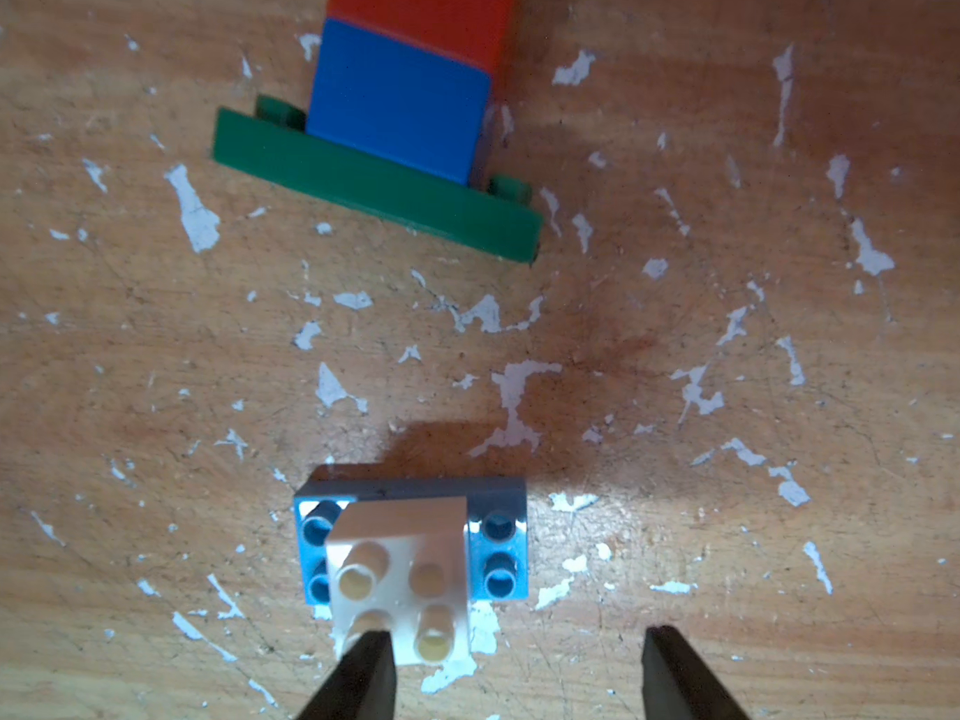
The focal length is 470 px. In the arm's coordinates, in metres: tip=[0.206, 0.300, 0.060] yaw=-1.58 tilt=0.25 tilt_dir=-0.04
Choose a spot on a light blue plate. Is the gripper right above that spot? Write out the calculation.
Light blue plate: at (502, 552)
Going straight down, the gripper lands at: (520, 557)
Offset right in the picture ≈ -0.005 m
Offset up in the picture ≈ 0.002 m
Picture right, in the arm's axes = (cos(yaw), sin(yaw)) = (cos(-1.58), sin(-1.58)) = (-0.009, -1.000)
Picture up, in the arm's axes = (-sin(yaw), cos(yaw)) = (1.000, -0.009)
Move = offset right · picture right + offset up · picture up = -0.005 · (-0.009, -1.000) + 0.002 · (1.000, -0.009) = (0.002, 0.005) m
New position = tip + move = (0.206, 0.300) + (0.002, 0.005) = (0.208, 0.305) m
Length of the move = √(0.002² + 0.005²) = 0.005 m
Lined up (within 0.02 m)? 0.005 < 0.02, so yes
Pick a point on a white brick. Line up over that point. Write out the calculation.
White brick: at (400, 572)
Going straight down, the gripper lands at: (520, 557)
Offset right in the picture ≈ -0.028 m
Offset up in the picture ≈ 0.008 m, ignoring height (the point only appears below the landing spot because of the viewpoint)
Picture right, in the arm's axes = (cos(yaw), sin(yaw)) = (cos(-1.58), sin(-1.58)) = (-0.009, -1.000)
Picture up, in the arm's axes = (-sin(yaw), cos(yaw)) = (1.000, -0.009)
Move = offset right · picture right + offset up · picture up = -0.028 · (-0.009, -1.000) + 0.008 · (1.000, -0.009) = (0.008, 0.028) m
New position = tip + move = (0.206, 0.300) + (0.008, 0.028) = (0.214, 0.328) m
Length of the move = √(0.008² + 0.028²) = 0.029 m
Lined up already (within 0.02 m)? 0.029 ≥ 0.02, so no
